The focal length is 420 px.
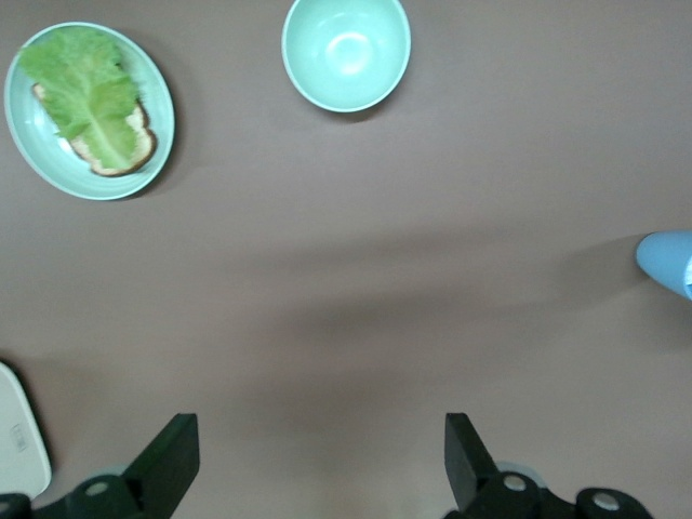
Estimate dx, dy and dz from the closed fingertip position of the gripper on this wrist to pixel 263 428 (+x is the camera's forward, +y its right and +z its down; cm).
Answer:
(45.5, -11.7, 18.2)

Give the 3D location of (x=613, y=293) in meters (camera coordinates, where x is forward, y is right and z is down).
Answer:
(0.552, 0.351, 0.039)

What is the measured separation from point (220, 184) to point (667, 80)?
0.55 metres

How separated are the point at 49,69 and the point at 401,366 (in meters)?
0.56

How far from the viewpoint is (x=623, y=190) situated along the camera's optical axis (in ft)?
1.70

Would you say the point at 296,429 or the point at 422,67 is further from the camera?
the point at 296,429

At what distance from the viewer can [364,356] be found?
23.04 inches

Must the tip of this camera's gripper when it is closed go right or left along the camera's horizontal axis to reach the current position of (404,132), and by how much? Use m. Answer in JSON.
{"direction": "right", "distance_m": 0.078}

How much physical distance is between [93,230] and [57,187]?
69 mm

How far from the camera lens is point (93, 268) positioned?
0.57 metres

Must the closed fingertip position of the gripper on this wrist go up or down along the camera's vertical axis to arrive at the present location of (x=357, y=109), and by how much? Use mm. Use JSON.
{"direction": "up", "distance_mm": 231}

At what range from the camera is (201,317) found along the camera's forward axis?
0.58m

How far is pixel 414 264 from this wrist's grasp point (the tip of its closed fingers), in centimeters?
40.3

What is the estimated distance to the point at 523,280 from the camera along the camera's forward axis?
1.809 feet

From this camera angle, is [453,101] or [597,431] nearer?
[453,101]

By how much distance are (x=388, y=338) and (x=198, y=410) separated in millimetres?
301

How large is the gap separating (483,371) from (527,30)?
0.43 metres

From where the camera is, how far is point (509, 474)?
10.8 cm

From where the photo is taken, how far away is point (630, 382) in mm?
581

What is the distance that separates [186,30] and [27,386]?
553 millimetres

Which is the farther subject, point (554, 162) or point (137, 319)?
point (137, 319)

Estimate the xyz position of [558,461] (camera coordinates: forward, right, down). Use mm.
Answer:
(616, 310, 292)

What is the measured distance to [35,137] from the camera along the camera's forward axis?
1.671 feet

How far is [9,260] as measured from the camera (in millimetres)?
568

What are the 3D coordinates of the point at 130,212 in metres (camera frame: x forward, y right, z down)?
(0.547, -0.287, -0.068)
